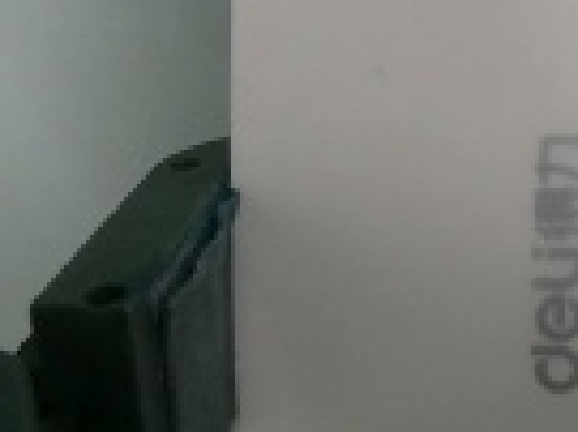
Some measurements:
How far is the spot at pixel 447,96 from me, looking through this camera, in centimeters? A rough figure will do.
Around 8 cm.
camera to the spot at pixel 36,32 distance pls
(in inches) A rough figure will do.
Roughly 5 in from the viewpoint.
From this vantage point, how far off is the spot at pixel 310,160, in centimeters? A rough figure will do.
It's roughly 9 cm from the lens.
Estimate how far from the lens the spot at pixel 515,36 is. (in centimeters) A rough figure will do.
The camera is 8 cm from the spot at pixel 515,36.
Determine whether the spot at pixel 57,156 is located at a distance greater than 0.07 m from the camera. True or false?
true
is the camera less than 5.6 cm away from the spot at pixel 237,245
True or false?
false
